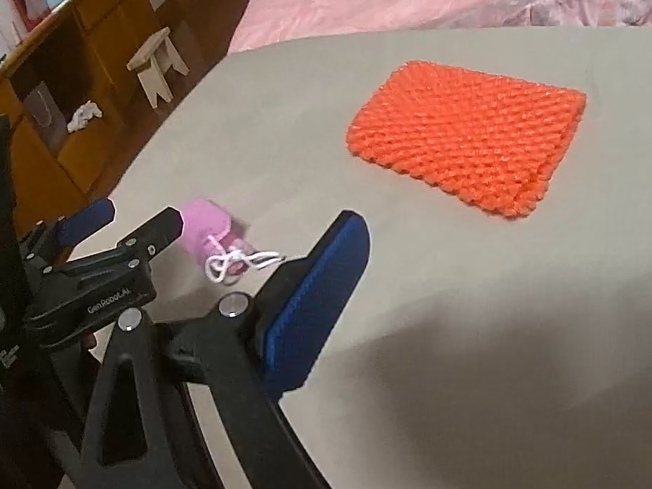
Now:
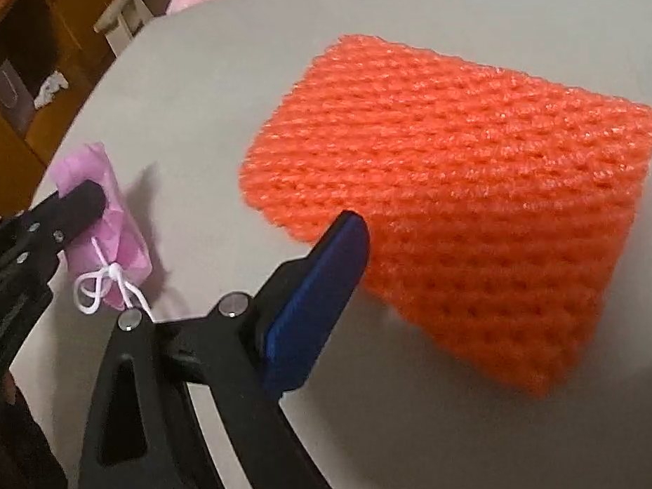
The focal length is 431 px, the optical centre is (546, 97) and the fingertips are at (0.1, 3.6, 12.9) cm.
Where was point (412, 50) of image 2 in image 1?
[451, 68]
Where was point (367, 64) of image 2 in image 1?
[426, 76]
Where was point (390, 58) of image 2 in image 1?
[439, 73]
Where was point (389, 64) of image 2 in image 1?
[439, 77]
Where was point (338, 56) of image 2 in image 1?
[407, 73]
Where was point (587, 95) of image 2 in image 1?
[547, 90]
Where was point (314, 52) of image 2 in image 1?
[384, 75]
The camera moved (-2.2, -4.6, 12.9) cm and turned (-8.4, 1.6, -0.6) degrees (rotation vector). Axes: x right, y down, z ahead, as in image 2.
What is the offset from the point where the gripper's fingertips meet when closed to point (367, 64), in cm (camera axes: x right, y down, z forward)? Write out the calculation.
In image 1: (426, 76)
Lens distortion: small
Corrected for the turn = (426, 76) rotated by (8.4, -1.6, 0.6) degrees = (411, 10)
Parallax in y = 10 - 64 = -54 px
Pixels from centre = 10 - 97 = -87 px
Depth = (focal length × move down - pixels from centre × move ahead) / parallax = (431 × (-4.6) - (-87) × 12.9) / (-54) = (-1982.6 - (-1122.3)) / (-54) = -860.3 / (-54) = 15.9 cm
Right of the camera ≈ -7.0 cm
Down from the camera ≈ -1.3 cm
Offset = (right, down, depth) - fingertips = (-7.0, -1.3, 15.9) - (0.1, 3.6, 12.9) = (-7.1, -4.9, 3.0) cm
Between the fingers? no
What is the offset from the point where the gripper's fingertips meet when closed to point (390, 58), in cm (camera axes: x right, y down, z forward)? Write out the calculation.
In image 1: (439, 73)
Lens distortion: small
Corrected for the turn = (439, 73) rotated by (8.4, -1.6, 0.6) degrees = (424, 7)
Parallax in y = 7 - 58 = -51 px
Pixels from centre = 7 - 97 = -90 px
Depth = (focal length × move down - pixels from centre × move ahead) / parallax = (431 × (-4.6) - (-90) × 12.9) / (-51) = (-1982.6 - (-1161)) / (-51) = -821.6 / (-51) = 16.1 cm
Right of the camera ≈ -6.1 cm
Down from the camera ≈ -1.5 cm
Offset = (right, down, depth) - fingertips = (-6.1, -1.5, 16.1) - (0.1, 3.6, 12.9) = (-6.2, -5.1, 3.2) cm
Between the fingers? no
